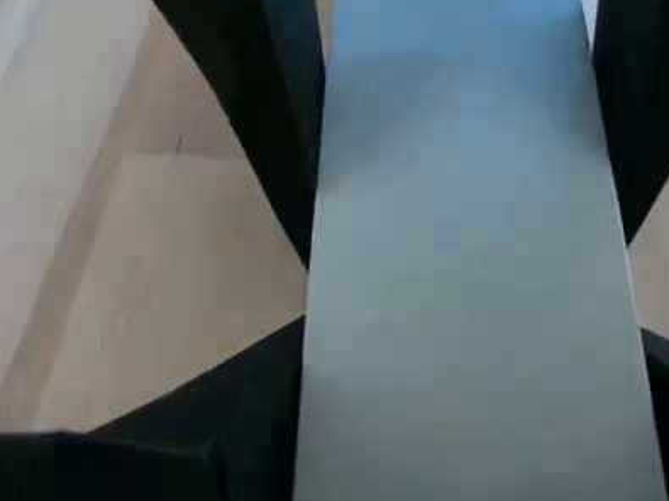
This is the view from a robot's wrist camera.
The spot at pixel (444, 300) — depth? Measure in centimeters.

Approximately 8.1 centimetres.

Where along the depth axis is the spot at pixel (387, 239), counting from the camera? Measure in centimeters.

Approximately 8.6 centimetres.

So how far away from us is the spot at pixel (659, 344) in this picture? Measure in centimeters.

Approximately 7.8 centimetres.

Which lies at a shorter distance from the camera: the spot at pixel (624, 486) or the spot at pixel (249, 259)?

The spot at pixel (624, 486).

What distance separates the spot at pixel (659, 344) from the spot at pixel (624, 486)? Measure in centimeters.

Approximately 2.4 centimetres.

How far off is the spot at pixel (502, 11) from whoever took this picture? Measure in centimeters.

Approximately 9.8 centimetres.

